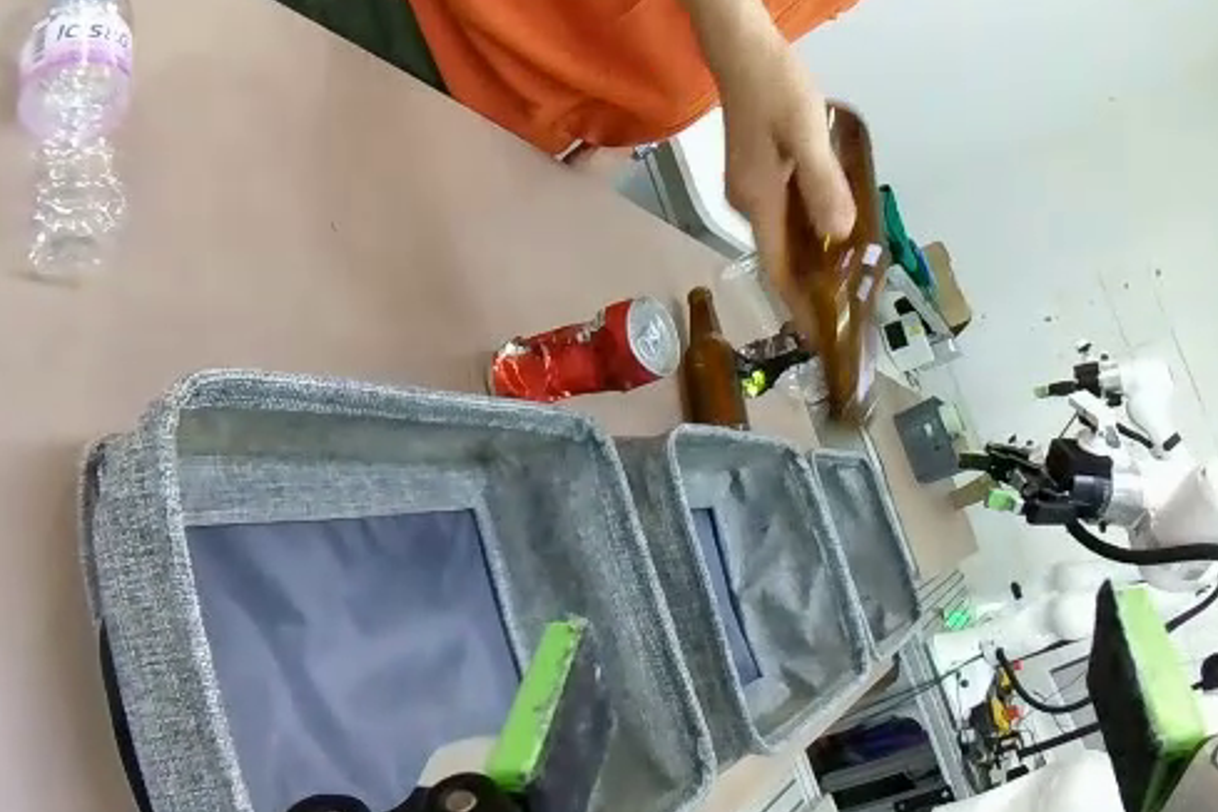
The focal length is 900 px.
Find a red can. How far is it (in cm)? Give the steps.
Pixel: (591, 354)
Opposite edges: (492, 385), (676, 330)
Span in pixels = √((676 - 492)² + (385 - 330)²) = 192 px
Actual span ≈ 12.6 cm
Distance = focal length · actual span / span in pixels = 900 · 12.6 / 192 = 59.1 cm
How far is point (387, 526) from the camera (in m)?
0.433
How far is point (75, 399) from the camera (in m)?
0.302
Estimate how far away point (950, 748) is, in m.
1.910
